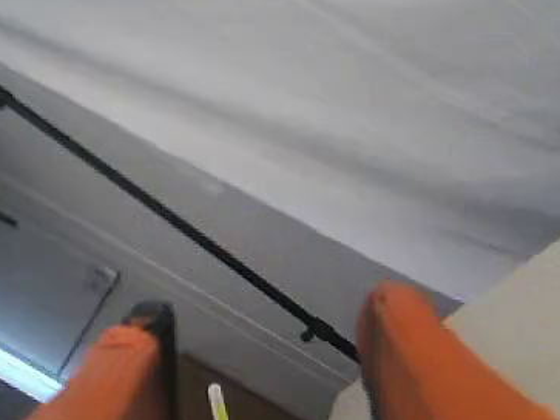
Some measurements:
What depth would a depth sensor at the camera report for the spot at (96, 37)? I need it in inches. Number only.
39.0
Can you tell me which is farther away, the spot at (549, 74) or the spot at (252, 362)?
spot at (252, 362)
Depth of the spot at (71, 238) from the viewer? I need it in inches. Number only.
90.0
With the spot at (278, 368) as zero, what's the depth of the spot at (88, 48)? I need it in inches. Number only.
-60.1
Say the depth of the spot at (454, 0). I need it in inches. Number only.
30.6
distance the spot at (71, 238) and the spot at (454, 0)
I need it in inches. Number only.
68.3
